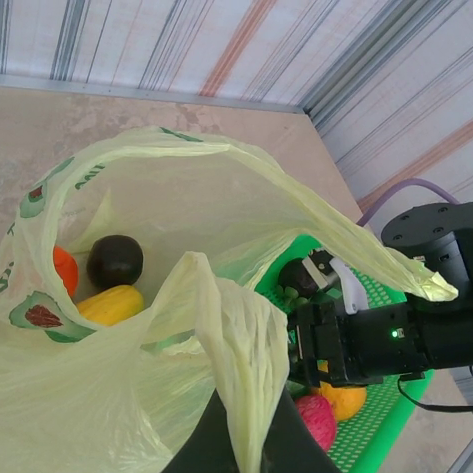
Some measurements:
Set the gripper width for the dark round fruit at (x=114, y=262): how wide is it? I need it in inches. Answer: 2.2 in, roughly.
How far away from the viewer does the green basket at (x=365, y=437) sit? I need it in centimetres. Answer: Roughly 44.2 cm.
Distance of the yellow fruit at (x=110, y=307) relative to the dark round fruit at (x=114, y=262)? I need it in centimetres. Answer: Roughly 4.9 cm.
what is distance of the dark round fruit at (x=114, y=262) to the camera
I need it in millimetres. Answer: It's about 401 mm away.
